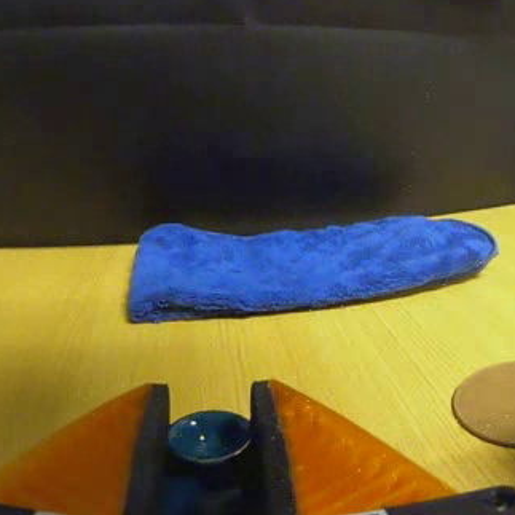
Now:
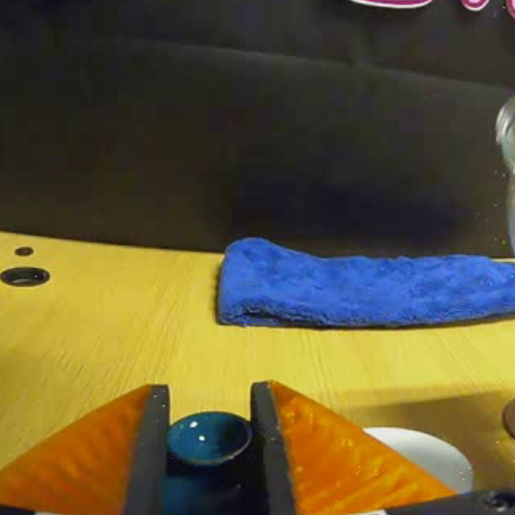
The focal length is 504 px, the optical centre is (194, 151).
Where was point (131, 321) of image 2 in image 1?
[39, 327]
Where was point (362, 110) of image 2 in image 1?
[260, 75]
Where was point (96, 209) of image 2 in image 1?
[2, 213]
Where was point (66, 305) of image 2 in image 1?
out of view
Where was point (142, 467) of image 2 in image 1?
on the gripper
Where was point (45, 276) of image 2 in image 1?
out of view
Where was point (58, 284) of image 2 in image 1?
out of view
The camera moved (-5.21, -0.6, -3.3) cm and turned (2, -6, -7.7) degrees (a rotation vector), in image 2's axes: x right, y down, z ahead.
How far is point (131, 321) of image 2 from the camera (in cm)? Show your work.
Same point in image 1: (39, 327)
Lens distortion: too large to triangulate
Depth by eye ≈ 41.9 cm
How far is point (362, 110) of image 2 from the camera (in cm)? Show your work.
Same point in image 1: (260, 75)
Lens distortion: too large to triangulate
Depth by eye ≈ 49.8 cm
